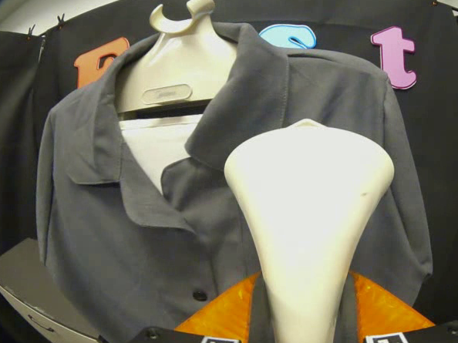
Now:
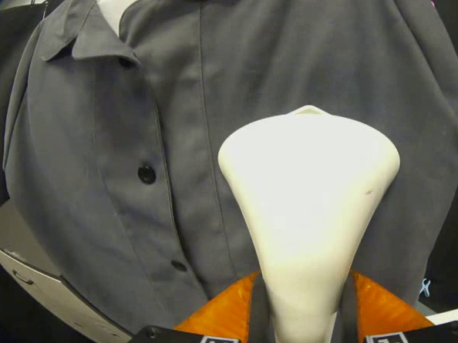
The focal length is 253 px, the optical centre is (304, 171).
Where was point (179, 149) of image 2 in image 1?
[223, 275]
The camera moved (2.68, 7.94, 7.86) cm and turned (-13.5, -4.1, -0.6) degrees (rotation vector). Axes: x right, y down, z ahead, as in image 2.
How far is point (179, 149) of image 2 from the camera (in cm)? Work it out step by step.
Same point in image 1: (223, 275)
Lens distortion: too large to triangulate
Depth by eye ≈ 16.5 cm
